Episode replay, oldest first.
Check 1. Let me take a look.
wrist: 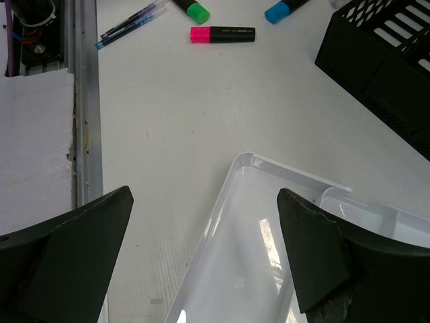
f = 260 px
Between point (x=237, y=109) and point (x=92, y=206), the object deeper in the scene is point (x=237, y=109).
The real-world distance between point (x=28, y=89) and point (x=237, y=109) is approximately 13.6 inches.
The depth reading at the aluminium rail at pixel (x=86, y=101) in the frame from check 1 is 16.7 inches.
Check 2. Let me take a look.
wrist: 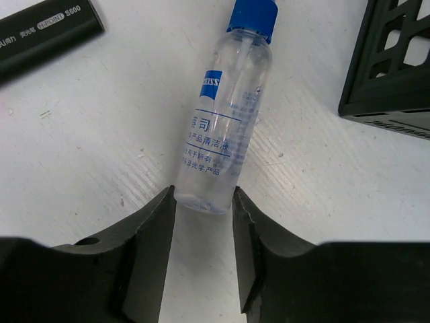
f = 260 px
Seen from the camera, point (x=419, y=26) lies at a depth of 4.1 inches.
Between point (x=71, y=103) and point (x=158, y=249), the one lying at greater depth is point (x=71, y=103).
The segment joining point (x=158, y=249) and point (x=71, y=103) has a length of 3.9 inches.
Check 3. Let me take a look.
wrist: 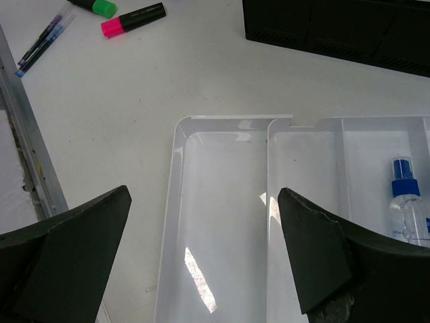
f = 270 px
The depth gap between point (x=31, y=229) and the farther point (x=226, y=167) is 9.5 inches.
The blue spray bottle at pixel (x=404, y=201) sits 10.2 inches from the camera.
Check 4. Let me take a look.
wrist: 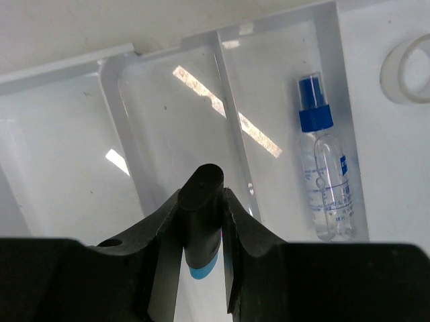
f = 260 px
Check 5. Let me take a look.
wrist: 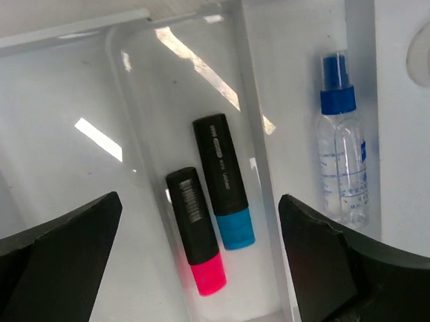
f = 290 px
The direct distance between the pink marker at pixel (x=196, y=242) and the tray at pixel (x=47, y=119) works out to 5.4 inches.
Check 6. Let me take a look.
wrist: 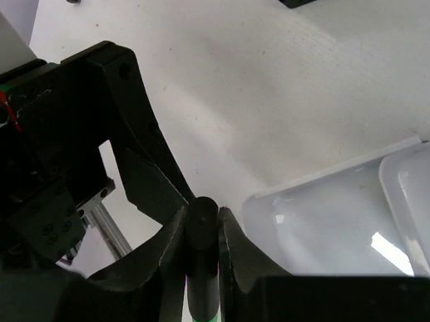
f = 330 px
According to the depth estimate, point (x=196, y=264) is 4.7 inches from the camera.
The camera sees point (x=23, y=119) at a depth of 5.4 inches.
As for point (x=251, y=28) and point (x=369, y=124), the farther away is point (x=251, y=28).
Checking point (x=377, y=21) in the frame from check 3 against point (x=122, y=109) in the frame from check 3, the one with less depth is point (x=377, y=21) in the frame from check 3.
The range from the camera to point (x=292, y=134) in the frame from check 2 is 6.1 inches.
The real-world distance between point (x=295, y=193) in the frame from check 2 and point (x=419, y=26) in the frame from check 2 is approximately 3.8 inches.
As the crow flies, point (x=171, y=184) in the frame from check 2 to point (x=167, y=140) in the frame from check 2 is 1.0 inches.
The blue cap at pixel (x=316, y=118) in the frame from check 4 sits 7.4 inches from the camera.
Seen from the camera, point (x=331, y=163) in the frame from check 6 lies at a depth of 9.8 inches.
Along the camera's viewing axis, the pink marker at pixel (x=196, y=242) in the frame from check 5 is 8.5 inches out.
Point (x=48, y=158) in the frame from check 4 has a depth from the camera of 8.0 inches.
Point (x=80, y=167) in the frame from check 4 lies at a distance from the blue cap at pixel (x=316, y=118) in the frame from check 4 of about 7.2 inches.
